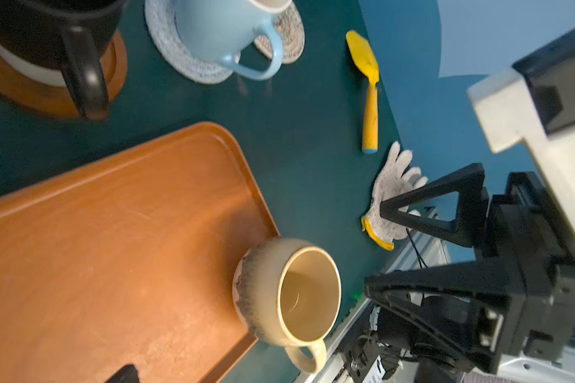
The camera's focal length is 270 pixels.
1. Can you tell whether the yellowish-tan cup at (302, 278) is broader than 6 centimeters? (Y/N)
Y
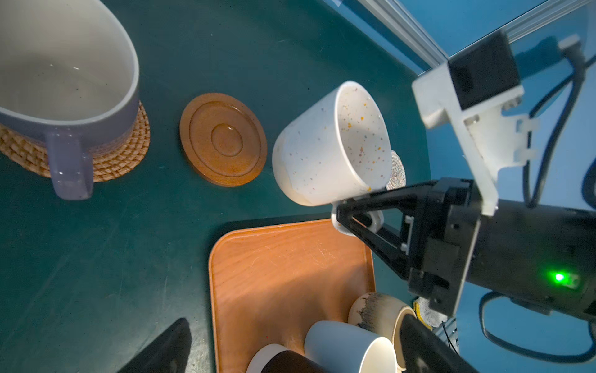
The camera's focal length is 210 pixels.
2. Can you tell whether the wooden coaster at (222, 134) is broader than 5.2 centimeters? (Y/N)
Y
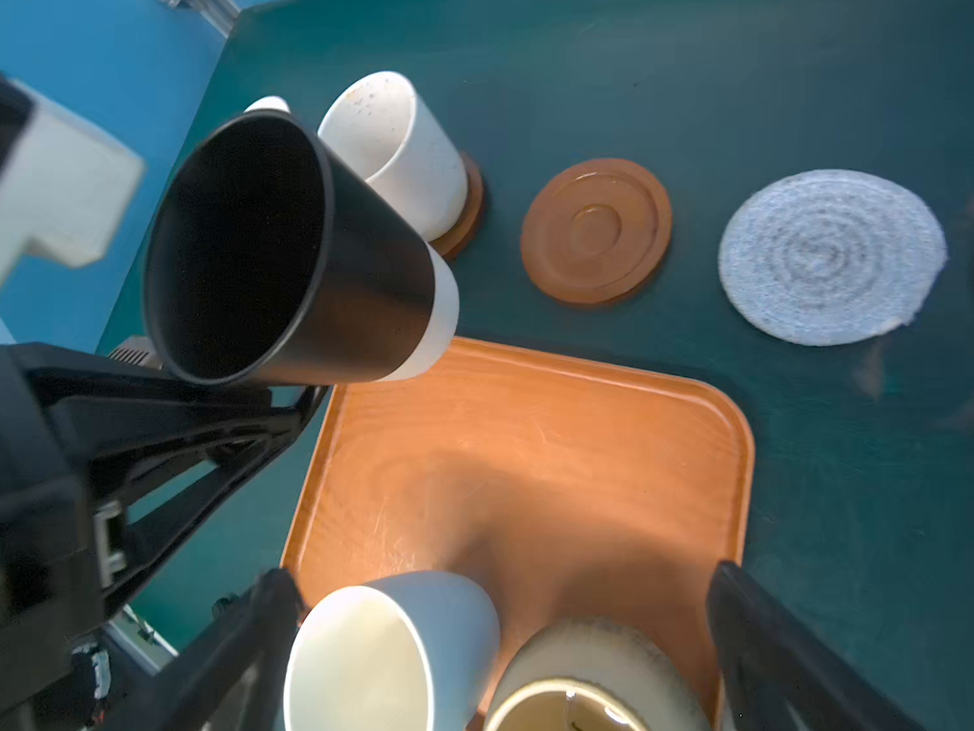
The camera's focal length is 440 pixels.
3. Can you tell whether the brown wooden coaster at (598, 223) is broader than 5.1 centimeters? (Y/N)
Y
